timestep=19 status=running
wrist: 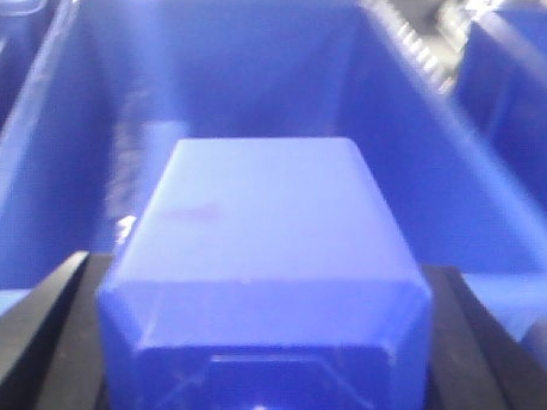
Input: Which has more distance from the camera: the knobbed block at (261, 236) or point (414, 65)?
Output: Point (414, 65).
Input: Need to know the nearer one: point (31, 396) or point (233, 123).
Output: Point (31, 396).
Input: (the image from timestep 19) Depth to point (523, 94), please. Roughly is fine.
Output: 0.60 m.
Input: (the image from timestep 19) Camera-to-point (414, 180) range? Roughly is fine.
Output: 0.54 m.
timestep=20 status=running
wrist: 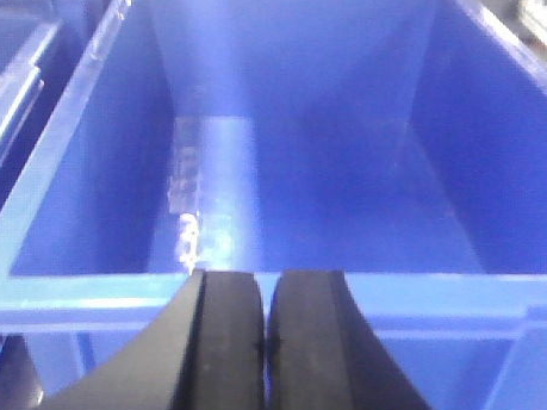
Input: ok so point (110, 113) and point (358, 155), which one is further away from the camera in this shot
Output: Point (358, 155).
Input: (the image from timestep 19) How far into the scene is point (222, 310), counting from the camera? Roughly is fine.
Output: 0.07 m.
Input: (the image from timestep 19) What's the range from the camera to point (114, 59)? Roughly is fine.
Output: 0.68 m.
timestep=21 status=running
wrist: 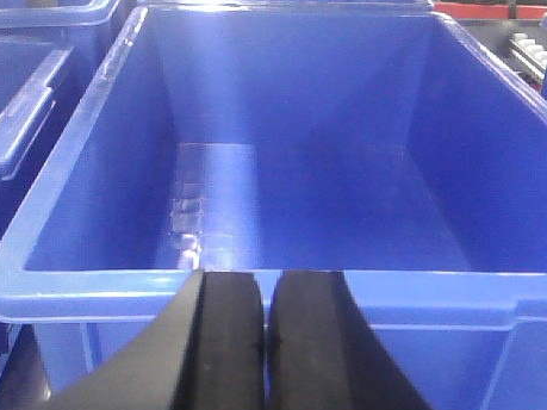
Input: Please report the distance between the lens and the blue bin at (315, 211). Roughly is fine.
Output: 0.62 m.
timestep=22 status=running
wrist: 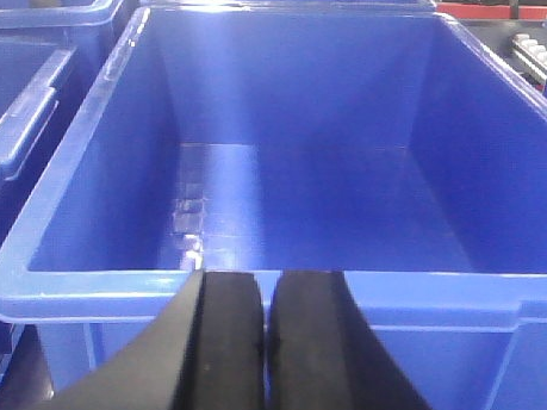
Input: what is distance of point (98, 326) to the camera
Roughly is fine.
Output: 0.27 m.
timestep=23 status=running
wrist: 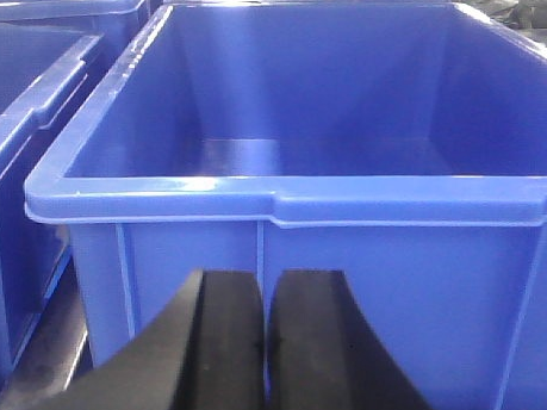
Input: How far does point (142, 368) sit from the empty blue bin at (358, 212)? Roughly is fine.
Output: 0.20 m.
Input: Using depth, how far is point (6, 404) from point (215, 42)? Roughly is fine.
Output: 0.46 m.
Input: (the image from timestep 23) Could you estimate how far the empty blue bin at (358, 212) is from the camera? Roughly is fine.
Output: 0.27 m.
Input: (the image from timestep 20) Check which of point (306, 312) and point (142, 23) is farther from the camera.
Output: Point (142, 23).
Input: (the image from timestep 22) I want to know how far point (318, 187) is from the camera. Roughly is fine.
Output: 0.66 m.
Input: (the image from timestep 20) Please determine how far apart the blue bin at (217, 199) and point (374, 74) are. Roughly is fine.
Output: 0.25 m.
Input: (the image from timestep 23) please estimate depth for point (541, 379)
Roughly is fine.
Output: 0.34 m.
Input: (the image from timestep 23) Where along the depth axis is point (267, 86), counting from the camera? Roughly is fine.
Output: 0.71 m.
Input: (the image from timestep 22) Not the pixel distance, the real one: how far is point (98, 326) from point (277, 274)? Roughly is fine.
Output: 0.09 m.
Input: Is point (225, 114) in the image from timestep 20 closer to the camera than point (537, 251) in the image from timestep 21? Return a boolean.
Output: False
